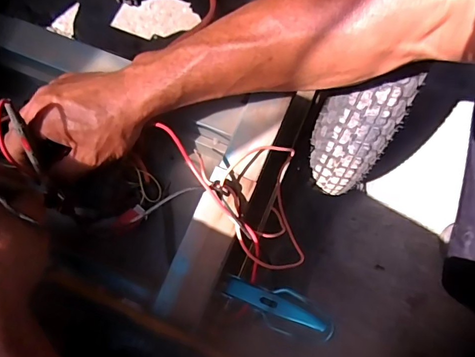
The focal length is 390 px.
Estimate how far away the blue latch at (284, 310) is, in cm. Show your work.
Edges: (225, 280), (333, 334)
True size: about 11.3 cm
Apparent size = sqrt((333 - 225)^2 + (334 - 280)^2) = 121 px
Distance = focal length * true size / apparent size = 390 * 11.3 / 121 = 36.4 cm
